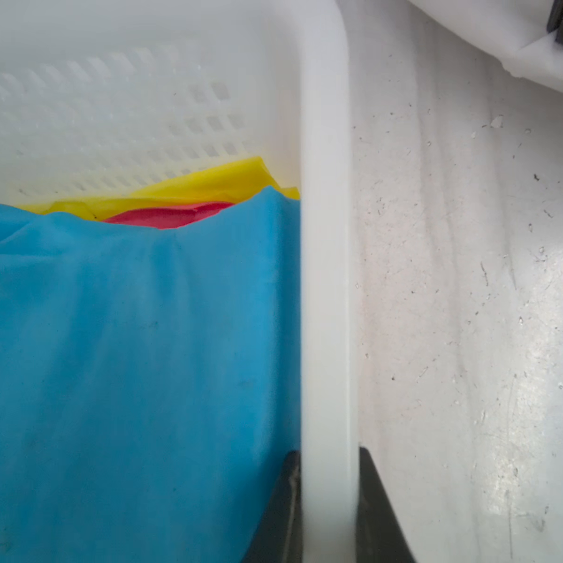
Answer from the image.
gripper-frame vertical shift to the white perforated basket near column 19, row 100:
Up: 9.2 cm
the white perforated basket near column 19, row 100 lateral position vs fingertips:
Left: 12.6 cm
the white perforated basket near column 19, row 100 observed depth:
13.3 cm
